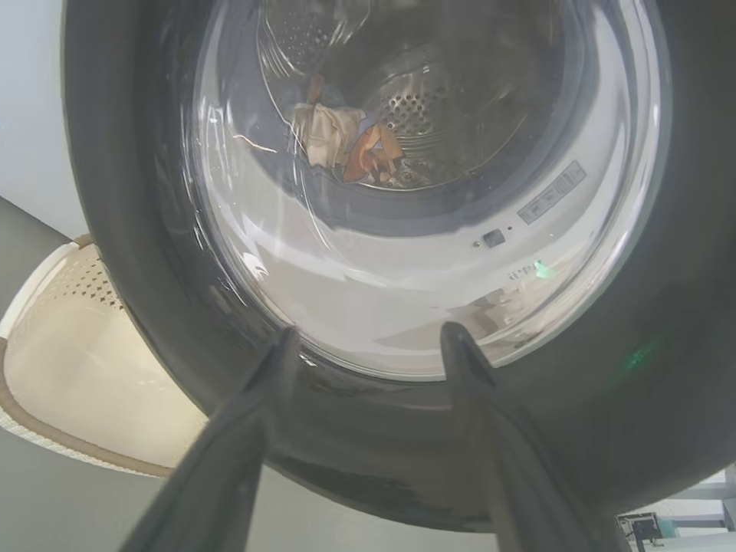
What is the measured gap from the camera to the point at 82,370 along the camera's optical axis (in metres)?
0.455

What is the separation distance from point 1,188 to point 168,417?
338 mm

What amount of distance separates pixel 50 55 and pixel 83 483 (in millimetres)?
425

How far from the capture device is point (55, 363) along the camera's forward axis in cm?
43.5

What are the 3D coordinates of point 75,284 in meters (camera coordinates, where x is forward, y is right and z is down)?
(0.453, -0.353, 0.010)

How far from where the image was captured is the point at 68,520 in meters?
0.372

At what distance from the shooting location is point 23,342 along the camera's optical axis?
1.357 ft

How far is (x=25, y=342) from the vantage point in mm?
417

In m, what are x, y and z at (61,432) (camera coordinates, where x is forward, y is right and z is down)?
(0.304, -0.255, 0.130)

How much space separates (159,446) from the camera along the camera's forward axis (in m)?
0.480

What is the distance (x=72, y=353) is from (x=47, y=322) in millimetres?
46

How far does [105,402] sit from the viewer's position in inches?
18.07

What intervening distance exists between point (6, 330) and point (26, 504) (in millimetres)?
196

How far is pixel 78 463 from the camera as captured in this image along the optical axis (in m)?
0.403

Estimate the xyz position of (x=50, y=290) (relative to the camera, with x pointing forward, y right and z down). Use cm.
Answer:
(39.2, -33.2, 1.6)

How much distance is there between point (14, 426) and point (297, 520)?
0.424 metres

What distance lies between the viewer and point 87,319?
0.482 meters
